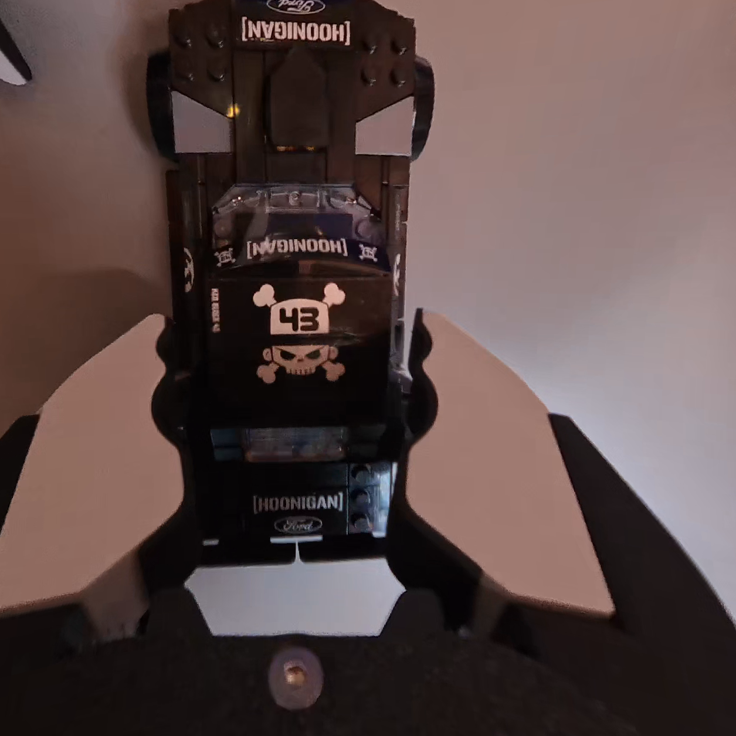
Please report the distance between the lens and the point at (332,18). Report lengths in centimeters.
11.7
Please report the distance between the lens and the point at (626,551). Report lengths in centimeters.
7.4
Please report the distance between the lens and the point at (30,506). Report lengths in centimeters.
6.5
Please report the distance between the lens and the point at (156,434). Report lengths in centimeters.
8.1
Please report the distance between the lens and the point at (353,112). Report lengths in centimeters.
12.3
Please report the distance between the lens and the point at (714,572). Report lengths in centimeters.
22.6
